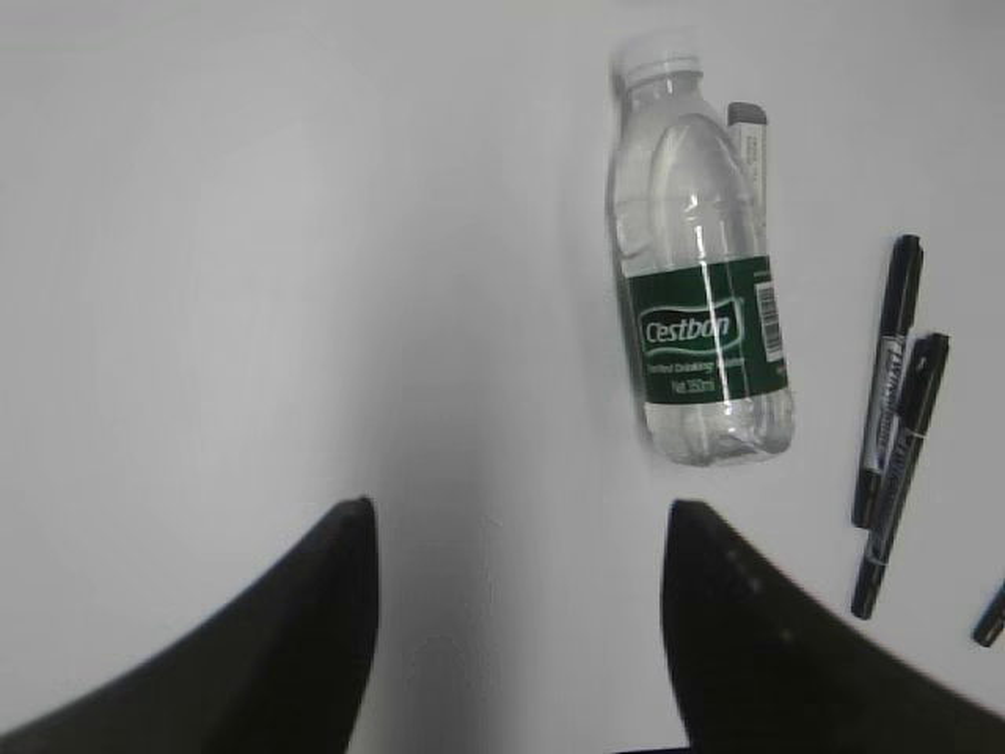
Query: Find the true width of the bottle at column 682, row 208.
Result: 0.057 metres
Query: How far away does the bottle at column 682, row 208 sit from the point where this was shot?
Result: 0.301 metres
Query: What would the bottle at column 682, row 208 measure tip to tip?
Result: 0.178 metres
